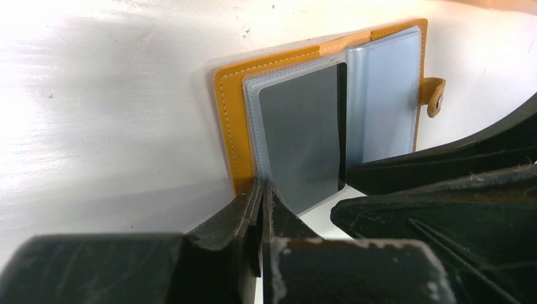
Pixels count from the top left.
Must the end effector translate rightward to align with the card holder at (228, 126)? No.
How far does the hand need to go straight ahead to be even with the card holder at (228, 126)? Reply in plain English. Along the gripper's pointing direction, the card holder at (228, 126) lies ahead of the fingertips by 1.1 cm.
